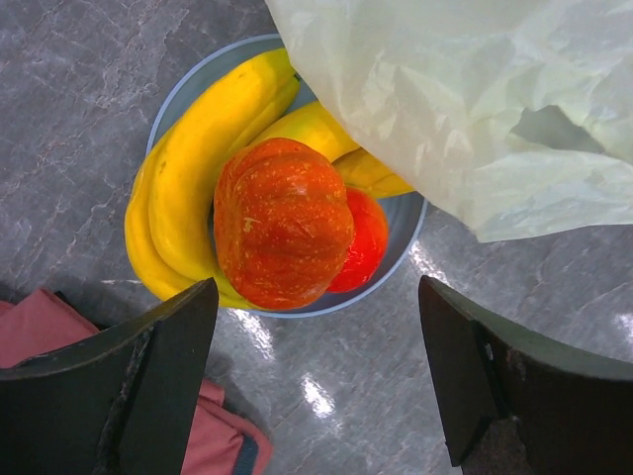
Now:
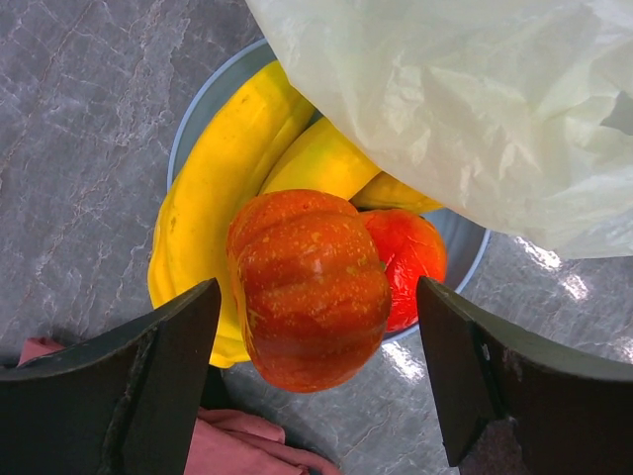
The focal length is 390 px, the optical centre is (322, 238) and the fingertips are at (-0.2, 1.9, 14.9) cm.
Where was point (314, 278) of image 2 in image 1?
[302, 195]
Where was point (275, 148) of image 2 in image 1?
[254, 127]
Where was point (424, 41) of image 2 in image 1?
[399, 46]
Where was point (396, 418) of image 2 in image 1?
[326, 391]
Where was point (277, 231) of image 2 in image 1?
[275, 159]
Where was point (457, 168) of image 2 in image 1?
[414, 146]
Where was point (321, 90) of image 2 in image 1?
[316, 72]
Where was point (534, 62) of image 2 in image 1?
[472, 74]
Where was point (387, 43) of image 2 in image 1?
[370, 43]
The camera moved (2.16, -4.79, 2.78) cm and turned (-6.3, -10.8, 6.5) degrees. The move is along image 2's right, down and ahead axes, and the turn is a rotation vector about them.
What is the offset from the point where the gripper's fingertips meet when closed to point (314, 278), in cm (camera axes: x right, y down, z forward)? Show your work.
In image 1: (302, 195)
Lens distortion: small
Without the rotation = (302, 195) rotated by (6.3, 10.8, -6.5) degrees = (369, 149)
Disparity in y = 149 - 278 = -129 px
Pixels from centre = 149 - 238 = -89 px
Depth = (focal length · move down - pixels from centre · move ahead) / disparity = (390 · (-4.79) - (-89) · 2.78) / (-129) = (-1868.1 - (-247.42)) / (-129) = -1620.68 / (-129) = 12.6 cm
Right of the camera = (x - centre x) · depth / focal length = (314 - 322) · 12.6 / 390 = -0.3 cm
Down from the camera = (y - centre y) · depth / focal length = (278 - 238) · 12.6 / 390 = 1.3 cm
From the fingertips = (right, down, depth) - fingertips = (-0.3, 1.3, 12.6) - (-0.2, 1.9, 14.9) = (-0.1, -0.6, -2.3) cm
Is that point where the fingertips would close? no
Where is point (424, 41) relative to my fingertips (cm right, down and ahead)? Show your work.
In image 1: (399, 46)
Lens distortion: small
Without the rotation = (399, 46) rotated by (6.3, 10.8, -6.5) degrees = (459, -36)
Disparity in y = -36 - 41 = -77 px
Pixels from centre = -36 - 238 = -274 px
Depth = (focal length · move down - pixels from centre · move ahead) / disparity = (390 · (-4.79) - (-274) · 2.78) / (-77) = (-1868.1 - (-761.72)) / (-77) = -1106.38 / (-77) = 14.4 cm
Right of the camera = (x - centre x) · depth / focal length = (424 - 322) · 14.4 / 390 = 3.8 cm
Down from the camera = (y - centre y) · depth / focal length = (41 - 238) · 14.4 / 390 = -7.3 cm
From the fingertips = (right, down, depth) - fingertips = (3.8, -7.3, 14.4) - (-0.2, 1.9, 14.9) = (4.0, -9.2, -0.5) cm
Is that point where the fingertips would close? no
